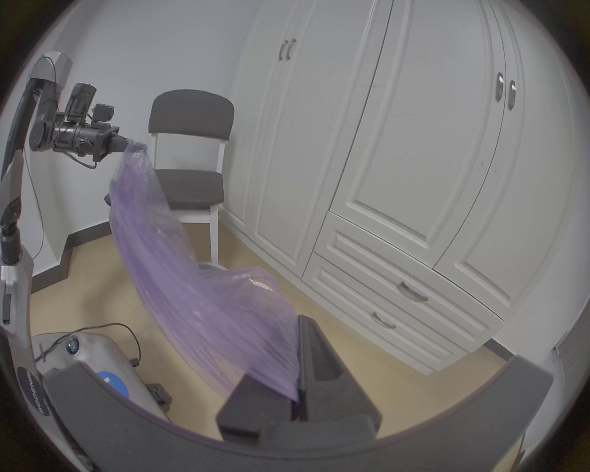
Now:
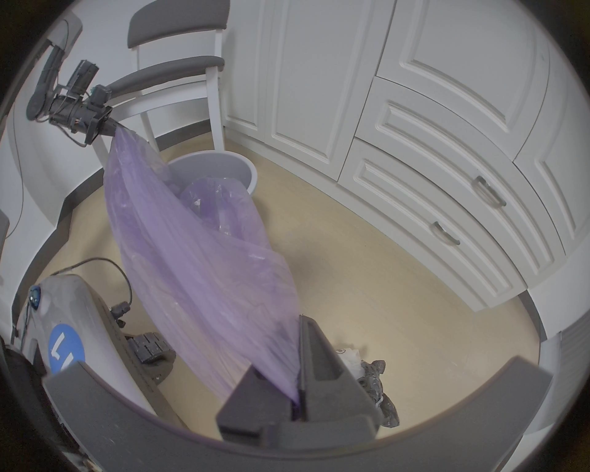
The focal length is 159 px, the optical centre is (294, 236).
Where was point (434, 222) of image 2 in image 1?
[373, 312]
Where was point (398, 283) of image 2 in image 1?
[346, 359]
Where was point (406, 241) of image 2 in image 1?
[355, 325]
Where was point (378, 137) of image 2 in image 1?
[329, 254]
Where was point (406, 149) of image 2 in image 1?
[347, 264]
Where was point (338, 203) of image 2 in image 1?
[303, 293]
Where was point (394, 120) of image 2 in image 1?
[339, 244]
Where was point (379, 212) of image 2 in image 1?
[332, 303]
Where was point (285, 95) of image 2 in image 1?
[267, 208]
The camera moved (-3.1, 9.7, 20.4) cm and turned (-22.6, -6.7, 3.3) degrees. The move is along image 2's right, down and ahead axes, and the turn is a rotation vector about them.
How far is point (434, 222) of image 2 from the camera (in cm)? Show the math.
In image 1: (373, 312)
Lens distortion: too large to triangulate
Depth ≈ 38.6 cm
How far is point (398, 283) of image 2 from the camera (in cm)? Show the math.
In image 1: (346, 359)
Lens distortion: too large to triangulate
Depth ≈ 44.5 cm
